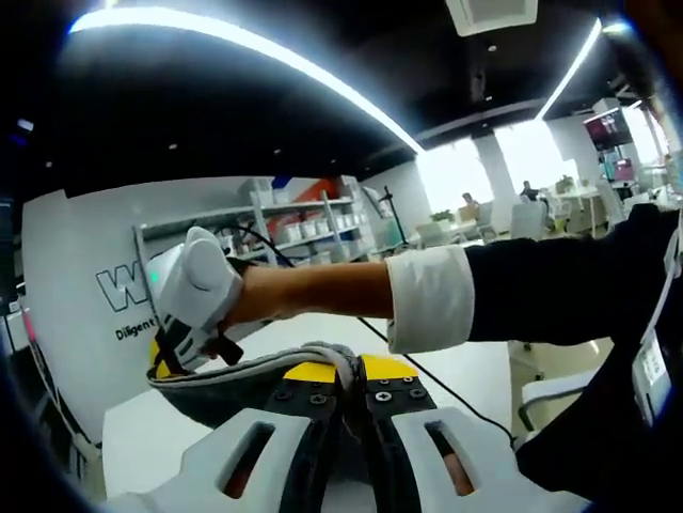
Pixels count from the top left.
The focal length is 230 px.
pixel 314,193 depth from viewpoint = 15.3 ft
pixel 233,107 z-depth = 6.0 ft
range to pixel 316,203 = 12.1 ft
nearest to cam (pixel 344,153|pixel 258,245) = pixel 258,245
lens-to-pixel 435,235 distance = 9.6 ft
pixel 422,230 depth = 9.8 ft
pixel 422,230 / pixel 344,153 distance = 7.8 ft
